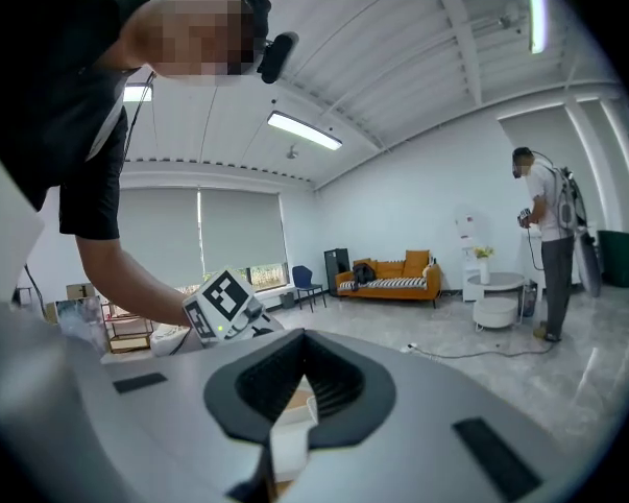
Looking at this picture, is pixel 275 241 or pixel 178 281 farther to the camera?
pixel 275 241

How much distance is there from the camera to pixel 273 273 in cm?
345.4

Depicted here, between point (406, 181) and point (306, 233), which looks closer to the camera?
point (406, 181)

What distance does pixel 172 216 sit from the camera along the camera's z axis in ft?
7.067

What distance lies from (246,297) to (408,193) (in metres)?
3.070

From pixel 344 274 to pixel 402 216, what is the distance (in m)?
1.555

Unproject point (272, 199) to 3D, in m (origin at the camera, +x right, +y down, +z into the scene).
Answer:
(-0.968, -1.207, 3.489)

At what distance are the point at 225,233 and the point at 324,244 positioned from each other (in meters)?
2.409

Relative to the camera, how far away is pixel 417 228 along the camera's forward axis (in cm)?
242.2

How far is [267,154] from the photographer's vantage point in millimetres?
2584

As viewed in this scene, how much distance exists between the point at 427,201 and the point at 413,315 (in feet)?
6.013

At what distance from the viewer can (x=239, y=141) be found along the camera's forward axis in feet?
6.781

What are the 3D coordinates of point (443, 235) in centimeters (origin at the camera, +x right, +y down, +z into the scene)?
(206.9, -26.3, 210.3)

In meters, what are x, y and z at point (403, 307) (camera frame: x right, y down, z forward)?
(1.339, 0.838, 2.116)

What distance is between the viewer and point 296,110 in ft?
5.634

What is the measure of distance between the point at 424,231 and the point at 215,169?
3.893 metres

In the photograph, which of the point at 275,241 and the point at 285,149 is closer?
the point at 285,149

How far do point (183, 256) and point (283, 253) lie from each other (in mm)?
2032

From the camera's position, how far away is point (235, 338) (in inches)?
7.37

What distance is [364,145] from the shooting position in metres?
2.671

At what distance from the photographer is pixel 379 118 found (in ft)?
6.473

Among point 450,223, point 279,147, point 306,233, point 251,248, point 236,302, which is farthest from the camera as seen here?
point 306,233

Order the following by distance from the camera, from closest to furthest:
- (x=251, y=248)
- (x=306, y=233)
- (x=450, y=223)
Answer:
(x=450, y=223) < (x=251, y=248) < (x=306, y=233)
